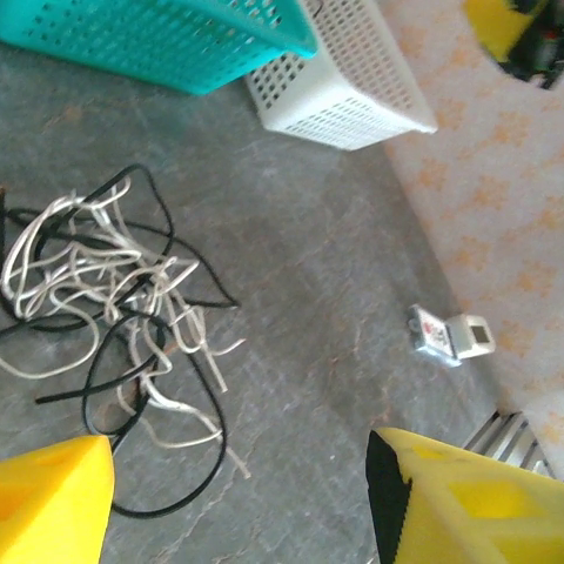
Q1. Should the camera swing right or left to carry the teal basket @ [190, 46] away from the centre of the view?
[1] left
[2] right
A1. [2] right

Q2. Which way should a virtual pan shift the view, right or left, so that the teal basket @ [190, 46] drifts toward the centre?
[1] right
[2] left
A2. [2] left

